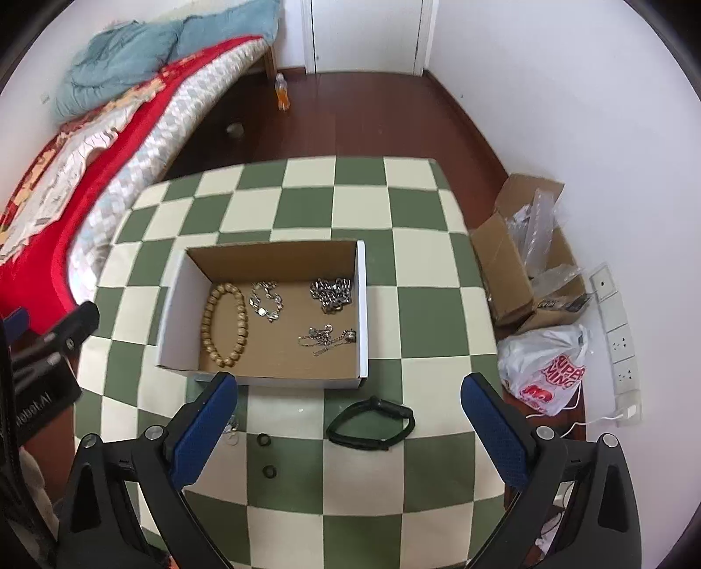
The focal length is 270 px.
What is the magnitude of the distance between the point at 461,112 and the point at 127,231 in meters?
1.681

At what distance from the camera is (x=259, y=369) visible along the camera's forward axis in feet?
0.838

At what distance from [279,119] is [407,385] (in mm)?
1511

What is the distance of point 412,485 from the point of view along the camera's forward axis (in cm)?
20.8

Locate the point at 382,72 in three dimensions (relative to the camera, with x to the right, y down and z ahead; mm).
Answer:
(269, -1802, 1594)

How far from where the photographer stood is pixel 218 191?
0.363 m

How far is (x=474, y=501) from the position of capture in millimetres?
195

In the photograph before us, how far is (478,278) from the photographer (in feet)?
0.989

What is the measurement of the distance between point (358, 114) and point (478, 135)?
0.655m

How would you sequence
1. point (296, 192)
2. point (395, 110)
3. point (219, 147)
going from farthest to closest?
point (395, 110)
point (219, 147)
point (296, 192)

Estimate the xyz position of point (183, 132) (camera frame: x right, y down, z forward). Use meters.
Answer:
(-0.466, -0.466, 0.551)

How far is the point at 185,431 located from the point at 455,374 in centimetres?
25.1

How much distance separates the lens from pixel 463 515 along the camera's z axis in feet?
0.619

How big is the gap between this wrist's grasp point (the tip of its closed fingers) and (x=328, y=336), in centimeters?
14.3

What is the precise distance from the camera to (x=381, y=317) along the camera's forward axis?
0.920 feet

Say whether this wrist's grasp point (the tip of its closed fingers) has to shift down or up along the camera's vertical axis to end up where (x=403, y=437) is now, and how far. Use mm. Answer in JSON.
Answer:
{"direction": "down", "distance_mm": 88}

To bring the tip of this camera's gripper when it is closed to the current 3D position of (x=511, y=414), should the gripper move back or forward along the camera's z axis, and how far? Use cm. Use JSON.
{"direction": "back", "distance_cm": 5.7}

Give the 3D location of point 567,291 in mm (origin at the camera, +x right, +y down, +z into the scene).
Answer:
(629, -17, 590)

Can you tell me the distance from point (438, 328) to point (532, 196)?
68.9 cm

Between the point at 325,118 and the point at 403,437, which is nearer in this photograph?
the point at 403,437

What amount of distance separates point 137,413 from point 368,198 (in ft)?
1.341

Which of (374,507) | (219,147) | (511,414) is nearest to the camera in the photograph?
(511,414)

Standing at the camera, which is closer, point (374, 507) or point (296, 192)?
point (374, 507)

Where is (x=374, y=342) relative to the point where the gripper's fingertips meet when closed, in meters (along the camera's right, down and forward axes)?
(0.025, 0.008, 0.140)

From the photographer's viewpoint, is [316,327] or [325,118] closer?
[316,327]

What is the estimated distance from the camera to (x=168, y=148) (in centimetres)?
50.0

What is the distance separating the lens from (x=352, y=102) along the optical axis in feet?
4.280
